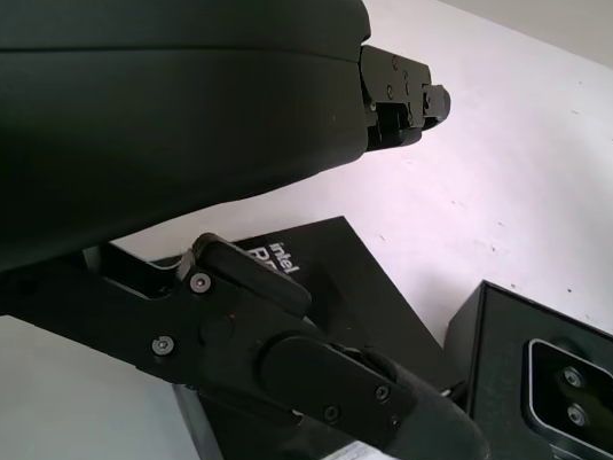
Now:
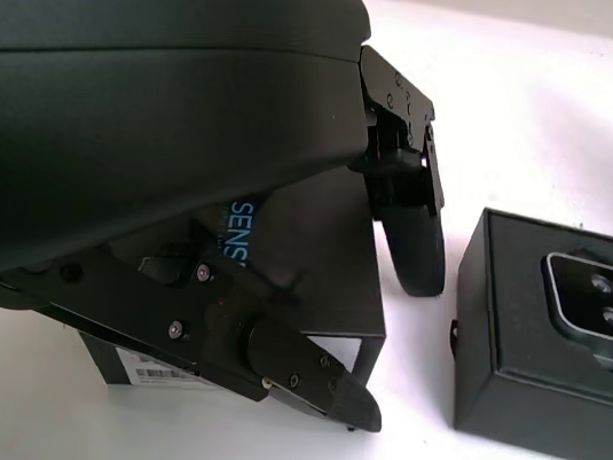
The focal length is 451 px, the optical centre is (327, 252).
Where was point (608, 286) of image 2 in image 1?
[579, 380]
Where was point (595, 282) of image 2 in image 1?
[567, 374]
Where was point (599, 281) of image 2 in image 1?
[571, 374]
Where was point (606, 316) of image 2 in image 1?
[570, 411]
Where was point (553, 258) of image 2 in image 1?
[536, 345]
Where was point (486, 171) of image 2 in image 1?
[490, 221]
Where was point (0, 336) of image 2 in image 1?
[12, 337]
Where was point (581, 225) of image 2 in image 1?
[569, 294]
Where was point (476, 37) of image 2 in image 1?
[505, 64]
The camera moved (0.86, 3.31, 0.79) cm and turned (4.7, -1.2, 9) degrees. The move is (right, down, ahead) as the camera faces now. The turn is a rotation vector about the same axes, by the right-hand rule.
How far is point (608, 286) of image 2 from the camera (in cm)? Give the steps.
Same point in image 1: (579, 380)
Lens distortion: small
With the camera's turn undone = (579, 380) rotated by (-4.7, 1.2, -9) degrees = (618, 379)
Shift in y = 379 - 286 = 93 px
Pixels from centre = 379 - 252 = 127 px
Depth = (focal length × move down - pixels from centre × move ahead) / shift = (451 × 3.31 - 127 × 0.79) / 93 = (1492.81 - 100.33) / 93 = 1392.48 / 93 = 15.0 cm
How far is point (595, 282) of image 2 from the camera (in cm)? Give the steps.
Same point in image 1: (567, 374)
Lens distortion: small
With the camera's turn undone = (567, 374) rotated by (-4.7, 1.2, -9) degrees = (605, 375)
Shift in y = 375 - 282 = 93 px
Pixels from centre = 375 - 252 = 123 px
Depth = (focal length × move down - pixels from centre × move ahead) / shift = (451 × 3.31 - 123 × 0.79) / 93 = (1492.81 - 97.17) / 93 = 1395.64 / 93 = 15.0 cm
